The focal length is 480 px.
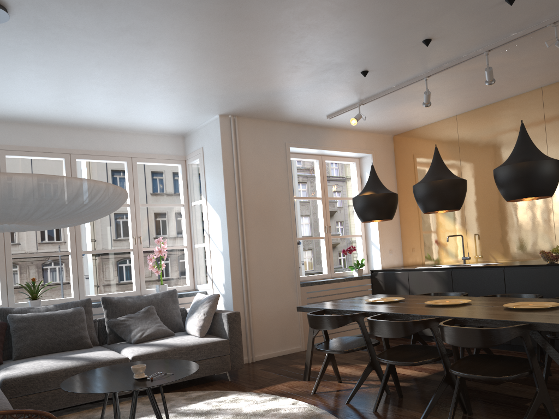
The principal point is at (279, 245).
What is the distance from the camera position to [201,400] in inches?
158

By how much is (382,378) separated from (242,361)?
1.49 meters

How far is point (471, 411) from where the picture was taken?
3218 millimetres

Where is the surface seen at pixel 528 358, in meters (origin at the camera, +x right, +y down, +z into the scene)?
(1.40, 0.63, 2.71)

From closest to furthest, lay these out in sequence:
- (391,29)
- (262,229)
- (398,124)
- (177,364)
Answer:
(177,364) → (391,29) → (262,229) → (398,124)

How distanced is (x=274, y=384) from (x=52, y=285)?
2174 inches

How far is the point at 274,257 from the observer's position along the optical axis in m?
5.70

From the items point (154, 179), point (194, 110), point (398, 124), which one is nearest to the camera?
point (194, 110)

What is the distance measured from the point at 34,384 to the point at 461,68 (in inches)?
180

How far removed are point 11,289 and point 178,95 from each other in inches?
103

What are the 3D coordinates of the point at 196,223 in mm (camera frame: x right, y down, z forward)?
(-5388, -1423, 31448)

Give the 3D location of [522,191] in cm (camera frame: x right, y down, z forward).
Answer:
(158, -35, 314)

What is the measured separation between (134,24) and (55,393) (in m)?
2.79

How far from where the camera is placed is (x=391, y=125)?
6.44m

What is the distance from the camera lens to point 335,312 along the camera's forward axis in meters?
4.06

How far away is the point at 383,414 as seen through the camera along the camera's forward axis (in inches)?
132

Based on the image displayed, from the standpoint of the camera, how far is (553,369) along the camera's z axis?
4.18 m

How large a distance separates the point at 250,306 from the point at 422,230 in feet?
9.10

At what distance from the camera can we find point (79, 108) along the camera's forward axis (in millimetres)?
4830

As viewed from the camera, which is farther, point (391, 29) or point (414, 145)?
point (414, 145)

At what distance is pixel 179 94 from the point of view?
4643mm

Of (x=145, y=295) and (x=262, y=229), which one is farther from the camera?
(x=262, y=229)
